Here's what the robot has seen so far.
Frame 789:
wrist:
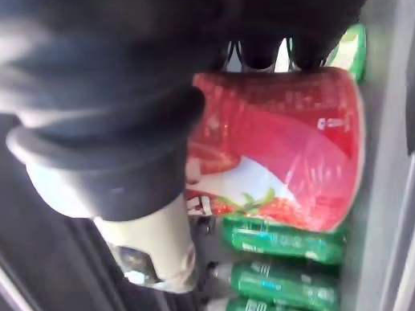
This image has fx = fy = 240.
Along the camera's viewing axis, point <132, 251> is 7.9 centimeters out.
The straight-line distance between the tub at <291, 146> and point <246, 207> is 2.9 centimeters.
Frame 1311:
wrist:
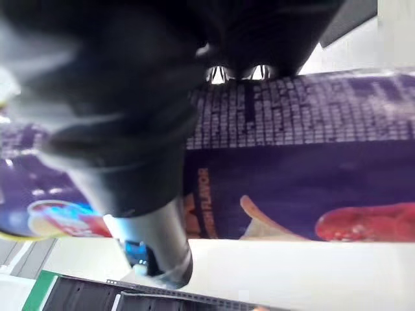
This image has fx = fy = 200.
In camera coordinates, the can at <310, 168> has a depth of 6.9 centimeters.
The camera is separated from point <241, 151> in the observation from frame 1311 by 6.9 centimeters.
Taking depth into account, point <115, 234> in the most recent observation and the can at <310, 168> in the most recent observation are 7.5 centimeters apart.
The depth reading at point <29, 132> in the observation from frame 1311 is 8.0 centimeters.
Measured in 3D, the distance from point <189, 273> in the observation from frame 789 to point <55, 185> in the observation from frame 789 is 5.6 centimeters.
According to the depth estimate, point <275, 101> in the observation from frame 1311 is 7.5 centimeters from the camera.
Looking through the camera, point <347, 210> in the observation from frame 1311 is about 7.3 centimeters away.
